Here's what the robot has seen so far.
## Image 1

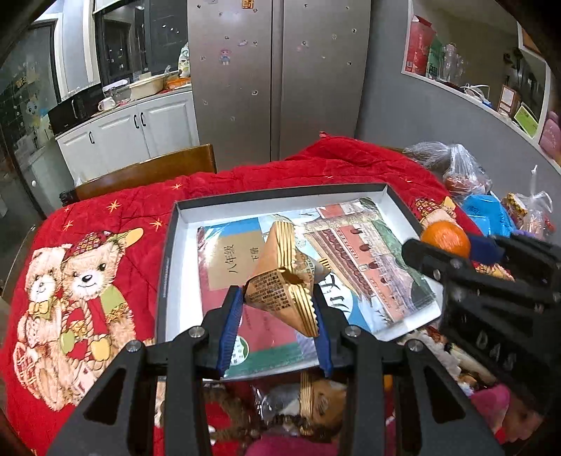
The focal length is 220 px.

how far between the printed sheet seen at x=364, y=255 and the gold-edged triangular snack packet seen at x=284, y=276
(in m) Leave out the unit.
0.182
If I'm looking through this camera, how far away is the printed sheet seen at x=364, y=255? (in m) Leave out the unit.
0.245
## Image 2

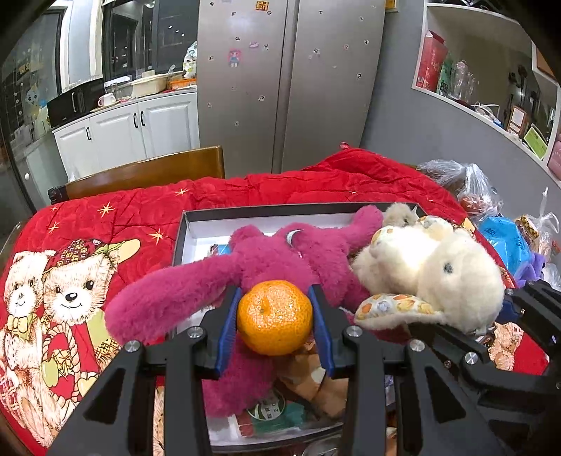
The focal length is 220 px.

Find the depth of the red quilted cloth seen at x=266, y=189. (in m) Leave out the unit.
0.312
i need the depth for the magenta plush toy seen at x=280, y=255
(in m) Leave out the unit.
0.144
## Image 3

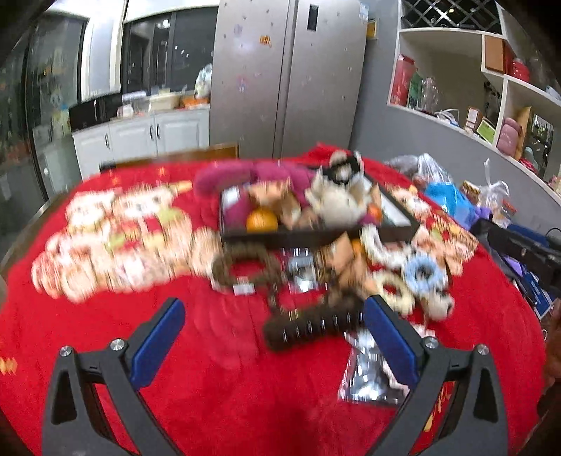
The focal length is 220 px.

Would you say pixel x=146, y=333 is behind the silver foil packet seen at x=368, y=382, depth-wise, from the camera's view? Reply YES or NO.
NO
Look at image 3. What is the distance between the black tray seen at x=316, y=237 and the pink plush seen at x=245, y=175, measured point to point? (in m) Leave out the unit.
0.136
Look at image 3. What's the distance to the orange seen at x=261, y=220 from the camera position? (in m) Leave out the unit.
0.266
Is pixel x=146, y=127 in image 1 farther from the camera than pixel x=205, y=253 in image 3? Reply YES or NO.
YES
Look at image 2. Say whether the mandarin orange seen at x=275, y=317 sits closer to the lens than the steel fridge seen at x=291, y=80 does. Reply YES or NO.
YES
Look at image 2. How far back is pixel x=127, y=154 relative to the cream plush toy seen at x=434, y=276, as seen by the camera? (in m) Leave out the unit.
1.146
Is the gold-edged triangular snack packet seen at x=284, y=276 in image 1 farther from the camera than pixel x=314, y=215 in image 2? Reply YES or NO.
NO
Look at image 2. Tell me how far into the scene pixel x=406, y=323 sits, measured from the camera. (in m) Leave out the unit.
0.097
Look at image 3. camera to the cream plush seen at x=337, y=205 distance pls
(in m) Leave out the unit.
0.262
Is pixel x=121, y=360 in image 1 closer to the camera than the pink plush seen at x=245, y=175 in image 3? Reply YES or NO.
YES
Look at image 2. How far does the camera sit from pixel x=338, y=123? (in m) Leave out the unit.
1.012
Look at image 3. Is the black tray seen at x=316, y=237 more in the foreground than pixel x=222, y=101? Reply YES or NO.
YES
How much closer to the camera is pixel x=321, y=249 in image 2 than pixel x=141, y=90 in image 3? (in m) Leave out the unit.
1.269
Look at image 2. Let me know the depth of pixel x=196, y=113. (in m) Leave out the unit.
1.189
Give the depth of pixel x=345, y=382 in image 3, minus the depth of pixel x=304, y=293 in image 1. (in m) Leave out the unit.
0.054
